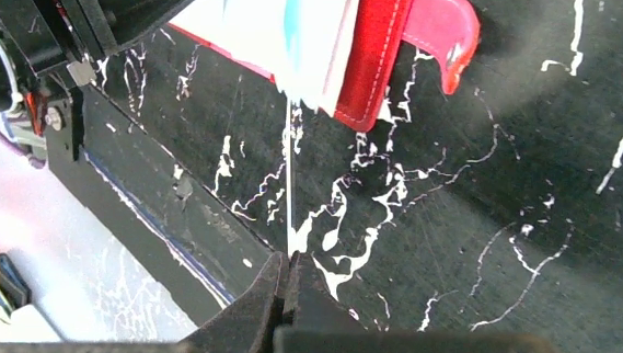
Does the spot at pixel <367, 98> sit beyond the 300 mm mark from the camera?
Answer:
Nope.
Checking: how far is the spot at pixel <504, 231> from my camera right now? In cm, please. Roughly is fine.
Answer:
18 cm.
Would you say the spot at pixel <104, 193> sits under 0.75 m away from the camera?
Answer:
Yep.
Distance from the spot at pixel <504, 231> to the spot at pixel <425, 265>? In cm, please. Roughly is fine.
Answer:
4 cm.
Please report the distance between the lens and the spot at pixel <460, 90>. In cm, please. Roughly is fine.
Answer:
17 cm.
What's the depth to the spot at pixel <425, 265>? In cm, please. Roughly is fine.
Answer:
21 cm.
